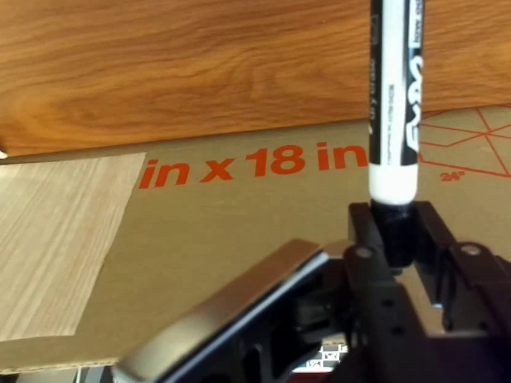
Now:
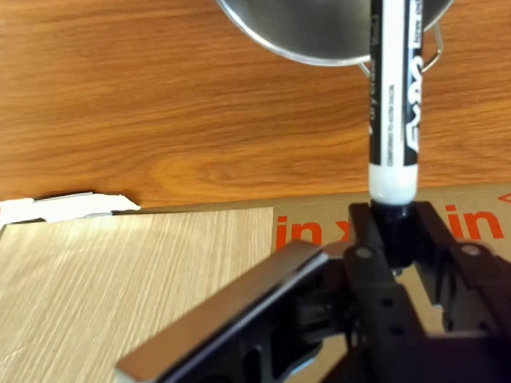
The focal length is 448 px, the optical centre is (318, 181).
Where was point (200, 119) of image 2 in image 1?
[49, 44]
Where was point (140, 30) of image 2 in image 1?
out of view
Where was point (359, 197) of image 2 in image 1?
[231, 139]
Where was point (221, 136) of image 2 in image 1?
[75, 65]
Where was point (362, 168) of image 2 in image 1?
[227, 104]
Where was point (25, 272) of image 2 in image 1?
out of view
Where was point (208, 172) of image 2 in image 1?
[70, 110]
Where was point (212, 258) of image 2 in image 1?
[69, 198]
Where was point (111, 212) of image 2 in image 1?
out of view
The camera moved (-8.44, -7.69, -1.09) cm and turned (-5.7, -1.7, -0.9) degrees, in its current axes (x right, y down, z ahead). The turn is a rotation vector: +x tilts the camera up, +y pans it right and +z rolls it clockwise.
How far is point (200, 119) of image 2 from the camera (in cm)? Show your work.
Same point in image 1: (49, 44)
Lens distortion: small
Corrected for the turn = (49, 44) rotated by (5.7, 1.7, 0.9) degrees = (60, -8)
Disparity in x = 60 − 200 = -140 px
Pixels from centre = 60 − 318 = -258 px
Depth = (focal length × move right − pixels from centre × move ahead) ÷ disparity = (448 × (-8.44) − (-258) × (-1.09)) ÷ (-140) = (-3781.12 − 281.22) ÷ (-140) = -4062.34 ÷ (-140) = 29.0 cm
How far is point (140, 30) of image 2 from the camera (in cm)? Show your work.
Same point in image 1: out of view, so can't triangulate
Depth by eye ≈ 24.6 cm
